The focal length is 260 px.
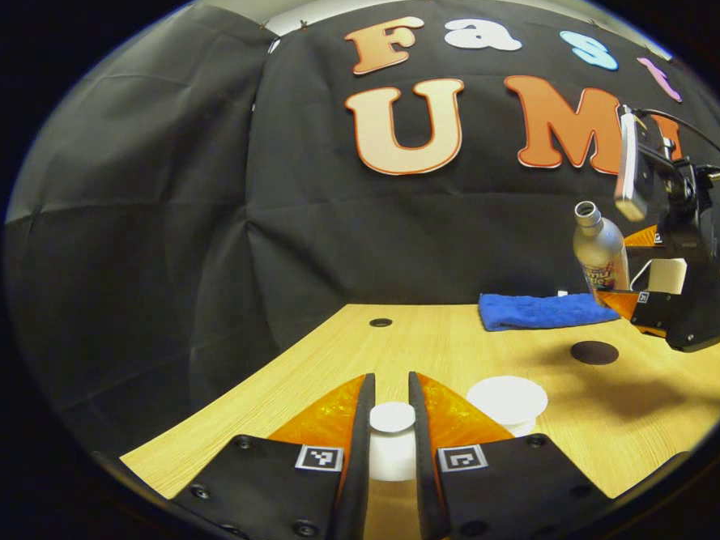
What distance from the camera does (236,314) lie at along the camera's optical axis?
2.092ft

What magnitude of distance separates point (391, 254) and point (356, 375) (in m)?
0.396

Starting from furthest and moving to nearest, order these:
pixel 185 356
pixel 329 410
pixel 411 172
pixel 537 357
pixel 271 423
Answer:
pixel 411 172 > pixel 185 356 > pixel 537 357 > pixel 271 423 > pixel 329 410

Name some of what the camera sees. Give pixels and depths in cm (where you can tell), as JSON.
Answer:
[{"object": "folded blue cloth", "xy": [545, 309], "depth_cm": 46.7}, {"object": "open white teacup", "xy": [507, 398], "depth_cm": 19.3}, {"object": "dark round coaster", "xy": [594, 353], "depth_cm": 28.0}, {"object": "wooden table", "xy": [434, 349], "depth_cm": 44.5}, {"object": "silver water bottle", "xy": [598, 252]}, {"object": "white teacup lid", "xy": [394, 417], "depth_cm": 9.5}]

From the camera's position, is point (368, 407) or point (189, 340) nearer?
point (368, 407)

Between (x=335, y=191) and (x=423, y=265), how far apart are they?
1.081ft

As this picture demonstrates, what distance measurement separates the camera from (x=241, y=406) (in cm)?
28.1

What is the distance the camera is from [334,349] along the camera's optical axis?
0.484 metres

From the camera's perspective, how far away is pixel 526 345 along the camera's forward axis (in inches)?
15.29

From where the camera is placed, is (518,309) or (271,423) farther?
(518,309)

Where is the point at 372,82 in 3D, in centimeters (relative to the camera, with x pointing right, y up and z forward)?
(1.9, 60.5, 55.7)

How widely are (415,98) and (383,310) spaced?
2.182 feet

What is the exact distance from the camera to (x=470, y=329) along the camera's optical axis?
50.5cm

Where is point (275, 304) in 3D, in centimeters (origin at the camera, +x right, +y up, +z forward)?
(-25.7, -12.0, 75.3)

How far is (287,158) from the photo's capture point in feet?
2.170

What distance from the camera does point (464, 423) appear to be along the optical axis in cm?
8.2

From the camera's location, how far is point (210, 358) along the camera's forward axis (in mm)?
525

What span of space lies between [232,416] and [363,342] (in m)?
0.314
